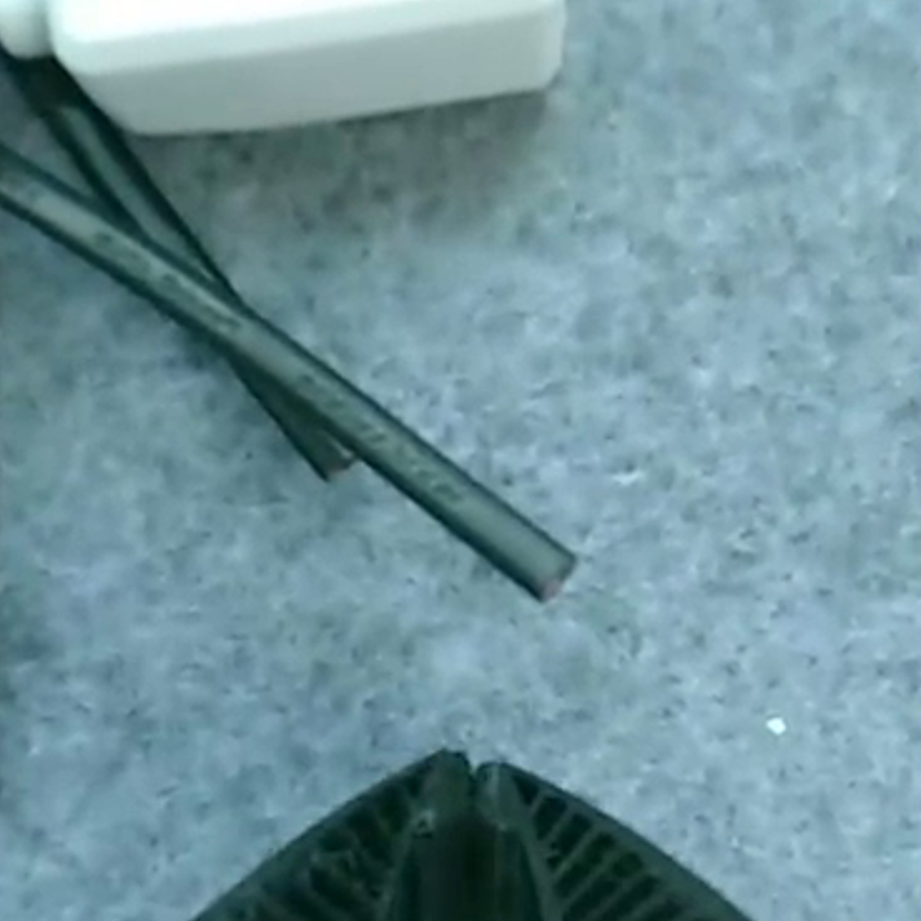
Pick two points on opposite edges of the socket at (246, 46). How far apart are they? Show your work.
Real size ≈ 5.7 cm
Endpoints: (3, 46), (563, 46)
Size in the image = 563 - 3 = 560 px
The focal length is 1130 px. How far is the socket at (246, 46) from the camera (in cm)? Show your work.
Distance = focal length · real size / size in the image = 1130 · 5.7 / 560 = 11.5 cm
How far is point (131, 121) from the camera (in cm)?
11.9
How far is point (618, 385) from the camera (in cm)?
13.0
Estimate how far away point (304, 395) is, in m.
0.109
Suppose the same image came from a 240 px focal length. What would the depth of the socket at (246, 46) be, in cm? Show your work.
Distance = focal length · real size / size in the image = 240 · 5.7 / 560 = 2.4 cm
